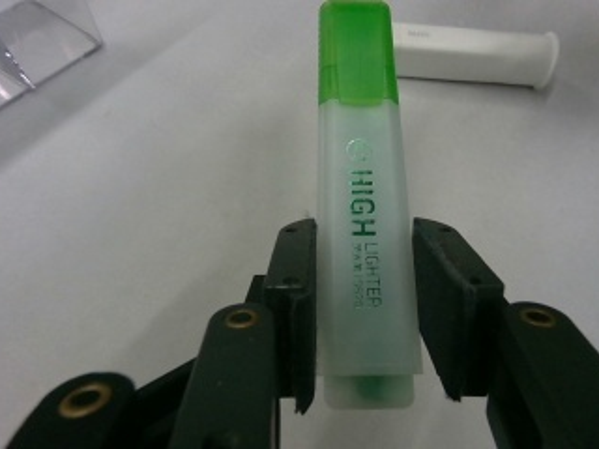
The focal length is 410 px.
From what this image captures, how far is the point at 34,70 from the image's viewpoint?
0.628 feet

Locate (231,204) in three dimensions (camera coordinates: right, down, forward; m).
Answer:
(-0.028, -0.008, 0.170)

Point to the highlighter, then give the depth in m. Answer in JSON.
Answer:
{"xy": [364, 232], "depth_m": 0.085}

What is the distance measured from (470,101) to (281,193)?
111 mm

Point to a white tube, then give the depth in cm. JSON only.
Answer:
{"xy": [478, 57], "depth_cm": 18.9}

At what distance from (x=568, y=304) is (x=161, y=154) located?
178 mm

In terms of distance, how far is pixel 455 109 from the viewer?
0.199m

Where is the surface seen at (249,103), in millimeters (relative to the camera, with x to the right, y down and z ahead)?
(-23, -58, 197)

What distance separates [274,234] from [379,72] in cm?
8.3

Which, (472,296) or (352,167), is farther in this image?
(352,167)

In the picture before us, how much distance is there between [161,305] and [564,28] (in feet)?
0.892

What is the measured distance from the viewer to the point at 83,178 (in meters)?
0.174

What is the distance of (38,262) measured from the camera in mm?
156

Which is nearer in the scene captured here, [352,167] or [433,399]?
[352,167]

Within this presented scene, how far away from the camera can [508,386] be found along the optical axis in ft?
0.207

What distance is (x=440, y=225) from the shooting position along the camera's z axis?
9.1 centimetres

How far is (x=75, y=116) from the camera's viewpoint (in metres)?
0.190

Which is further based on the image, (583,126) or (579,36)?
(579,36)

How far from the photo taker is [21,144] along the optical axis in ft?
0.597
